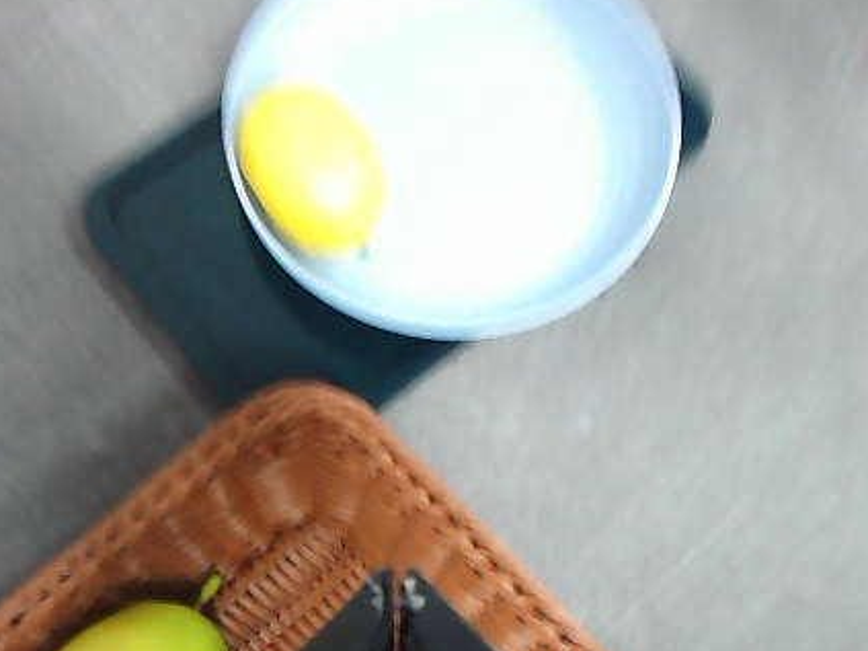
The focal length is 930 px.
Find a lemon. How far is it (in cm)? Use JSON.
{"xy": [310, 165], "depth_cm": 38.7}
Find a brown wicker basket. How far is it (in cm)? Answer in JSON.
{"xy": [296, 495], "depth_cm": 37.9}
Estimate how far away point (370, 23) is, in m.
0.466
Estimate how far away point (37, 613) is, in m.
0.320
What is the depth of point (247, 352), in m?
0.416
